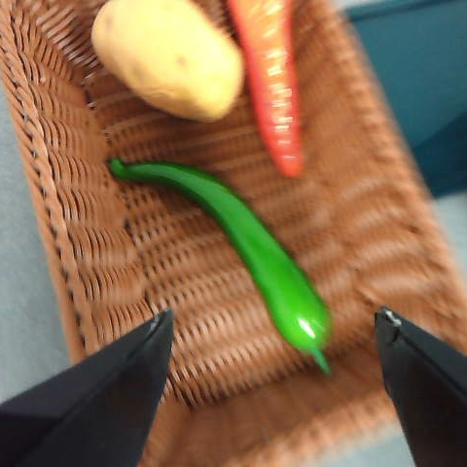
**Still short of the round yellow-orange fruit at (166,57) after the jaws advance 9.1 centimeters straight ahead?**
Yes.

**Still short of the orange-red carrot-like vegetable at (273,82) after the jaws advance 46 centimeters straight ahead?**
No.

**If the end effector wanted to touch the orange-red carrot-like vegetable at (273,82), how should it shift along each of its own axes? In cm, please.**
Shift 0.1 centimeters left, 6.4 centimeters up and 18.4 centimeters forward.

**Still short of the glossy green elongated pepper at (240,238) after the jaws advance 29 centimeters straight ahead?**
No.

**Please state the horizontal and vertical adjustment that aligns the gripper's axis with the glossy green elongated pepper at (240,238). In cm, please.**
The sideways and vertical offset from the gripper's axis to the glossy green elongated pepper at (240,238) is 2.1 centimeters left and 2.1 centimeters down.

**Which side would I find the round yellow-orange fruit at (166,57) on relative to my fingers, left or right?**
Confirmed: left.

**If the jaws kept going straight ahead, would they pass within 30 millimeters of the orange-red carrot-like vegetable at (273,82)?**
No.

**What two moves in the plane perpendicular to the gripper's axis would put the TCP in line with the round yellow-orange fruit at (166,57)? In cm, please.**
In the gripper's frame, pointing the fingers straight at the round yellow-orange fruit at (166,57) calls for a shift of 6.2 centimeters left and 7.7 centimeters up.

